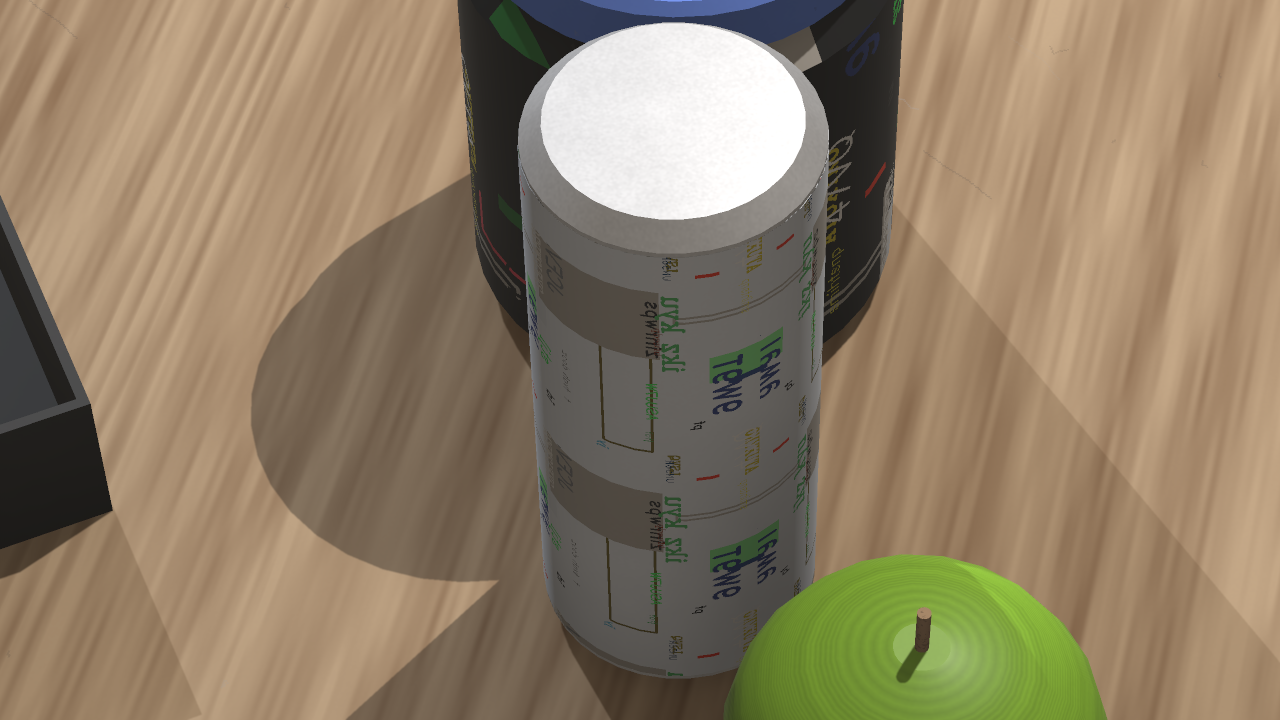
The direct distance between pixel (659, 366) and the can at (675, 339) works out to 0.8 cm.
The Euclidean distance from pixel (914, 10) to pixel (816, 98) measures 19.8 cm.
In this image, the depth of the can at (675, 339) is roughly 64.9 cm.
